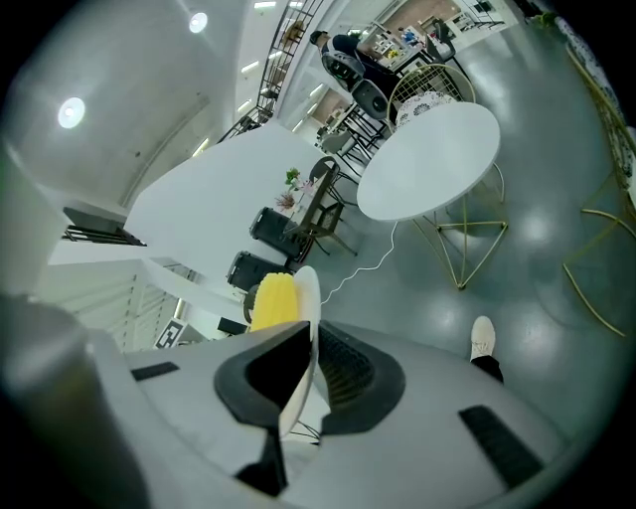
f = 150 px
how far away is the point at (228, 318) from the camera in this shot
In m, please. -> around 1.942 m
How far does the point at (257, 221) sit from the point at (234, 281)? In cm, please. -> around 103.4 cm
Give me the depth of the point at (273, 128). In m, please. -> around 3.128 m
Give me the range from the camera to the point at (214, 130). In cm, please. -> around 429.2 cm
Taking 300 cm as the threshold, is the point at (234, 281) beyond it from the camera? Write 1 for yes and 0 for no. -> 0
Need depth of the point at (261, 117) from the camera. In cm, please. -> around 441.2 cm
